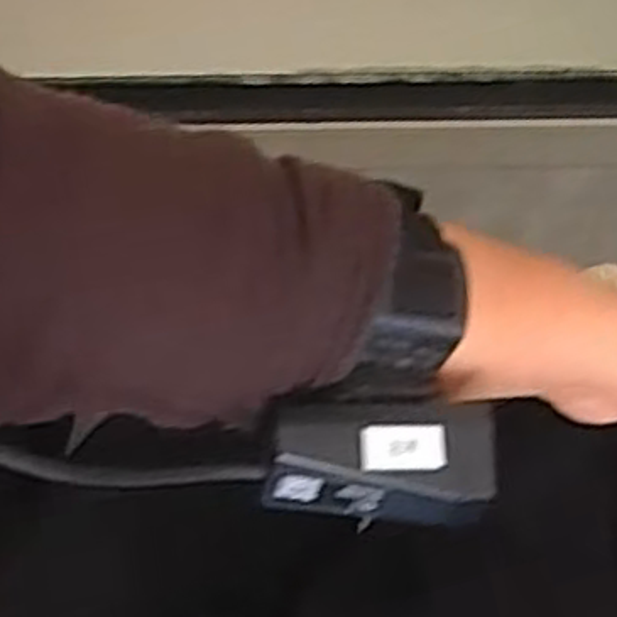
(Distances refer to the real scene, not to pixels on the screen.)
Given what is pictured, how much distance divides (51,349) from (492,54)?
1.003m

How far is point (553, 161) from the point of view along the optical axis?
3.595 feet

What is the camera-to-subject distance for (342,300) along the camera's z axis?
0.317 m

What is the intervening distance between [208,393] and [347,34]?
3.439 ft

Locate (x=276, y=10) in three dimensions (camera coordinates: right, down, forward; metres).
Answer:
(-0.038, -0.353, 1.284)

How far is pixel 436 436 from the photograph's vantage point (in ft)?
1.074

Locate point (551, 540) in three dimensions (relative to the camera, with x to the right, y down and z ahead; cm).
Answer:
(8.7, 8.2, 38.6)

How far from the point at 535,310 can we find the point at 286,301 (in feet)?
0.302

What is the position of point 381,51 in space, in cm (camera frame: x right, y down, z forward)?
(8.5, -30.5, 126.9)

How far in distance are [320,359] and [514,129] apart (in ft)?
2.579

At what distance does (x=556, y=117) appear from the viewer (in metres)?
1.052

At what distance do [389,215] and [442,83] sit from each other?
769mm

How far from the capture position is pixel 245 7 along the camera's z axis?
1.283 m

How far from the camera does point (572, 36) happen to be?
3.864 feet

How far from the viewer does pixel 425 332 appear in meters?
0.335

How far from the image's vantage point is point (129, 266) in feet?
0.989

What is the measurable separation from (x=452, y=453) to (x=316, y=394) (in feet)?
0.145

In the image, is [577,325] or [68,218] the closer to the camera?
[68,218]

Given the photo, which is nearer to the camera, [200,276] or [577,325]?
[200,276]

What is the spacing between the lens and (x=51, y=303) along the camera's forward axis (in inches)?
11.58
